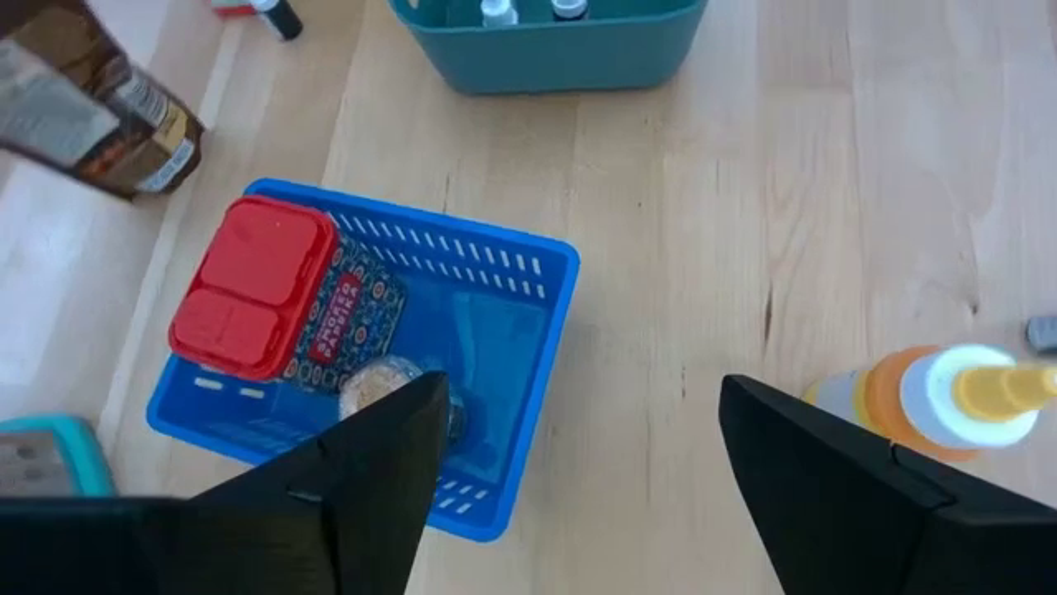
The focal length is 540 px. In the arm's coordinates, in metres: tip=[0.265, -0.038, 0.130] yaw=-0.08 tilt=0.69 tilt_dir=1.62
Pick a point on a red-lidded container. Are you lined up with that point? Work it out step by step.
Red-lidded container: pixel (276, 319)
Spot straight below the gripper: (591, 448)
Gap right in the image ≈ -0.107 m
Gap up in the image ≈ 0.038 m
Image right, in the arm's axes = (cos(yaw), sin(yaw)) = (cos(-0.08), sin(-0.08)) = (0.997, -0.080)
Image up, in the arm's axes = (-sin(yaw), cos(yaw)) = (0.080, 0.997)
Move = gap right · image right + gap up · image up = -0.107 · (0.997, -0.080) + 0.038 · (0.080, 0.997) = (-0.104, 0.046) m
Target = tip + move = (0.265, -0.038) + (-0.104, 0.046) = (0.161, 0.008) m
Distance to move = √((-0.104)² + 0.046²) = 0.114 m
Lined up (within 0.02 m)? 0.114 ≥ 0.02, so no
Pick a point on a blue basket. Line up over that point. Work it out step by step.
Blue basket: pixel (486, 273)
Spot straight below the gripper: (591, 448)
Gap right in the image ≈ -0.045 m
Gap up in the image ≈ 0.076 m
Image right, in the arm's axes = (cos(yaw), sin(yaw)) = (cos(-0.08), sin(-0.08)) = (0.997, -0.080)
Image up, in the arm's axes = (-sin(yaw), cos(yaw)) = (0.080, 0.997)
Move = gap right · image right + gap up · image up = -0.045 · (0.997, -0.080) + 0.076 · (0.080, 0.997) = (-0.039, 0.079) m
Target = tip + move = (0.265, -0.038) + (-0.039, 0.079) = (0.226, 0.041) m
Distance to move = √((-0.039)² + 0.079²) = 0.088 m
Lined up before the move (within 0.02 m)? 0.088 ≥ 0.02, so no
